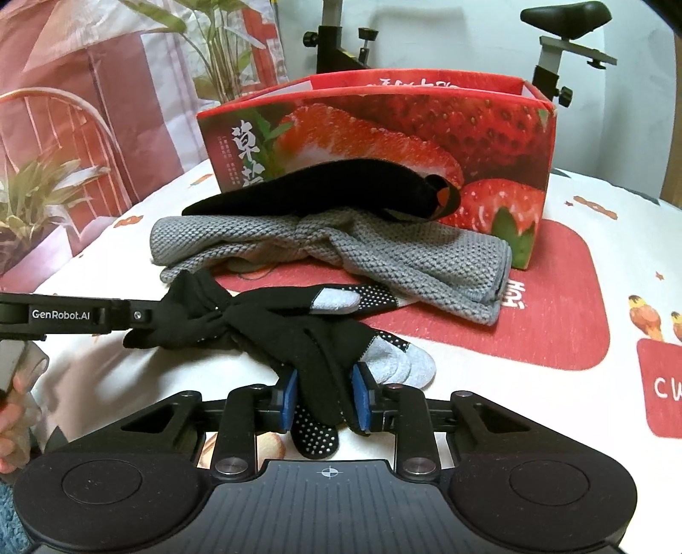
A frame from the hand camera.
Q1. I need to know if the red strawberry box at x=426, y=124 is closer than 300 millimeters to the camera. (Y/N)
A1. Y.

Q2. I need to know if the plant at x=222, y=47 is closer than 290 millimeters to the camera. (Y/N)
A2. N.

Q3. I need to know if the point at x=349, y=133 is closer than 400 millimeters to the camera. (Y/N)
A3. Y.

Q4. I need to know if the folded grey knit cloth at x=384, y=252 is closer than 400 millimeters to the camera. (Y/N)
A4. Y.

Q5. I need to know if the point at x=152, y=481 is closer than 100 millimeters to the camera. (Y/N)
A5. Y.

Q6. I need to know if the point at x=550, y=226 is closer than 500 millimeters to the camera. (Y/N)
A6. Y.

